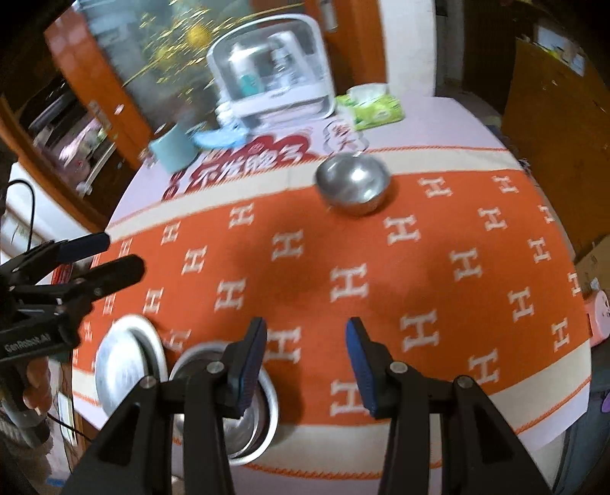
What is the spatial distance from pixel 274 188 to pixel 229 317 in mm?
245

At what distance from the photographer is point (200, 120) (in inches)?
25.14

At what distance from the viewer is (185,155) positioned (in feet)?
1.716

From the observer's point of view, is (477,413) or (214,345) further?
(214,345)

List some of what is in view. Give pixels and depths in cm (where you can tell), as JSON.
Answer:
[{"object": "lone bowl", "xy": [353, 183], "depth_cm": 34.1}, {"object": "plate", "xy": [122, 366], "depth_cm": 29.1}, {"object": "stacked bowls", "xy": [244, 411]}]

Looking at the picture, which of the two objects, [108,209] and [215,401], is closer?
[215,401]

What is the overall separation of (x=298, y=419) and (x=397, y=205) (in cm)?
33.7

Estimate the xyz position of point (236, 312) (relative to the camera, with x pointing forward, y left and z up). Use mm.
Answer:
(315, 99, -73)

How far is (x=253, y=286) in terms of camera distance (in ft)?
1.081

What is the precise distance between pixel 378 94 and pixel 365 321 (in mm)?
499

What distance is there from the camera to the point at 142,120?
54.0cm

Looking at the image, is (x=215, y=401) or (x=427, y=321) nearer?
(x=215, y=401)

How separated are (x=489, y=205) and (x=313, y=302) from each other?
13.46 inches

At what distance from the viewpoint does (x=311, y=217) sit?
36.5 cm

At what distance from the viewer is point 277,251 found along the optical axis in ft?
1.145

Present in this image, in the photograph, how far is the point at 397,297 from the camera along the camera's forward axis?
0.910 feet

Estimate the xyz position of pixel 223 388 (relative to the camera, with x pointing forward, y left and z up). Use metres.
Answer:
(0.070, 0.029, -0.045)

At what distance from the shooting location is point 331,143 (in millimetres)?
454
